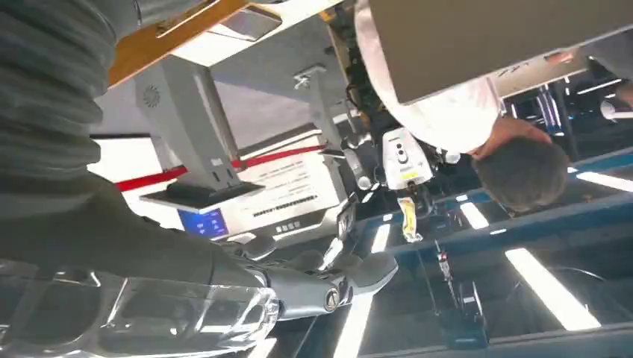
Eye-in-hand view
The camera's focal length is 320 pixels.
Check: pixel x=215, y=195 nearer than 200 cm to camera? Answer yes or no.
yes
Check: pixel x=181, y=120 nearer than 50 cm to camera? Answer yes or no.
no
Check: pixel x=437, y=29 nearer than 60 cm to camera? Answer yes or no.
yes
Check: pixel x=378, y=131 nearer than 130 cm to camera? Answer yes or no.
no
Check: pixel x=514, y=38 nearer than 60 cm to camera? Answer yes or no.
yes
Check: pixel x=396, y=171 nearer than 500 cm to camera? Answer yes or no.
yes
